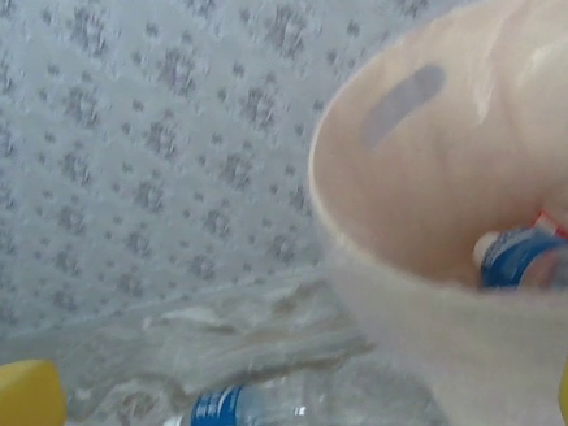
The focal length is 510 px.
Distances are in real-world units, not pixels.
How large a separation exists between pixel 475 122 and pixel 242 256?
0.372 metres

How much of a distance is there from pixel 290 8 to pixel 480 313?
350mm

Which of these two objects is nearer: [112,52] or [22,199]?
[112,52]

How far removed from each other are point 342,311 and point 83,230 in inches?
13.40

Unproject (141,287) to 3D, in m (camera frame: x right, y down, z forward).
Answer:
(-0.198, 0.103, 0.721)

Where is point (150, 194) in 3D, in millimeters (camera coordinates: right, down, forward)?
(-157, -23, 604)

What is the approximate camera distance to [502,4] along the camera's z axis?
33.2cm

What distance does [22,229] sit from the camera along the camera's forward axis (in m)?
0.663

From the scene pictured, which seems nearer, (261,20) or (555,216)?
(555,216)

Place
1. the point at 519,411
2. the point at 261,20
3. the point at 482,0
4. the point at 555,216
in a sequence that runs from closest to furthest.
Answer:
the point at 519,411 → the point at 482,0 → the point at 555,216 → the point at 261,20

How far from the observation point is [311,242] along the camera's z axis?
0.634m

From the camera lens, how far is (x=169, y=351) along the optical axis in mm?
646

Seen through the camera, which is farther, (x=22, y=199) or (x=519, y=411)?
(x=22, y=199)

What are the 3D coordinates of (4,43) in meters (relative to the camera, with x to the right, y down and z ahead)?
(-0.269, -0.164, 0.489)

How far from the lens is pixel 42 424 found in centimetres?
9.2

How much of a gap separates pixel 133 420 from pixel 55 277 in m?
0.244

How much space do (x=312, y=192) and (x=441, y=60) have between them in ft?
0.539

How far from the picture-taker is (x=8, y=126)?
0.556 meters

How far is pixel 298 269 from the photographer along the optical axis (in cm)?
65.8

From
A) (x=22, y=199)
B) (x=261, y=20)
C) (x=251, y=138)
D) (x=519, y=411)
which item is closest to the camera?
(x=519, y=411)

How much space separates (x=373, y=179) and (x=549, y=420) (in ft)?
0.650

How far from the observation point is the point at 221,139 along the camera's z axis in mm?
543

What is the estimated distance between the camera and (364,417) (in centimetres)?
48.0
